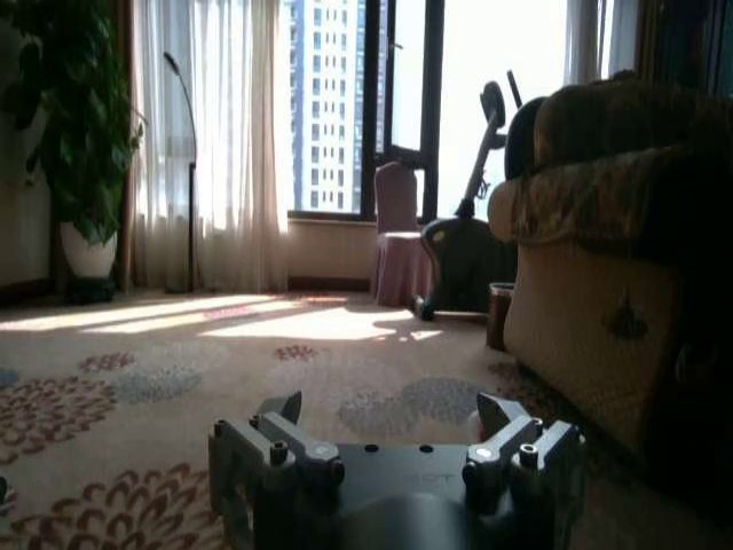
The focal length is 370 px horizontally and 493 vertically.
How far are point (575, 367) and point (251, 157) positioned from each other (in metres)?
2.791

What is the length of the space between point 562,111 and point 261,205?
2453mm

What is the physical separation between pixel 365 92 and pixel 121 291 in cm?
243.2

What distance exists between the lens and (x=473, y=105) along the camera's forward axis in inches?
141.16

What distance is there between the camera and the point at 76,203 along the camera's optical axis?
2377 mm

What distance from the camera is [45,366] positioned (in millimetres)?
1536

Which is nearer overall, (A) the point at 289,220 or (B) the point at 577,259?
(B) the point at 577,259

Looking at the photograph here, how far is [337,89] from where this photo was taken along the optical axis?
11.329ft

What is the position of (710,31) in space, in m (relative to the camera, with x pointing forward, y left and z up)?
(2.967, -2.697, 1.483)

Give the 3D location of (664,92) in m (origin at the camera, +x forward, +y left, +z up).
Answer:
(1.532, -1.212, 0.582)

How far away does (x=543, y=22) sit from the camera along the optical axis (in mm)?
3540

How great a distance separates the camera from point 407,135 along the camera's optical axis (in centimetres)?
355.6

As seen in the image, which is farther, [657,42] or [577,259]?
[657,42]

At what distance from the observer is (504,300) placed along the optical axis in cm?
196.4

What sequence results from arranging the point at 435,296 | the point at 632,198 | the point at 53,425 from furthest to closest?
the point at 435,296
the point at 53,425
the point at 632,198

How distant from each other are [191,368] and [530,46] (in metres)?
3.597

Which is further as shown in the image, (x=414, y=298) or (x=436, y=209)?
(x=436, y=209)

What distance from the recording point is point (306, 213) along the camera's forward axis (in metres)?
3.476

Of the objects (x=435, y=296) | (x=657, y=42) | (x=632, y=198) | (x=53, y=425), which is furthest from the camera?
(x=657, y=42)

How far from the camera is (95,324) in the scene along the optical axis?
6.843 feet

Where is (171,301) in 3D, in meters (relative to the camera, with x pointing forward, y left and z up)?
(2.689, 1.452, -0.119)

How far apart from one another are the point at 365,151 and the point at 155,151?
1.814 meters

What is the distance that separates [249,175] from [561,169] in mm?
2596
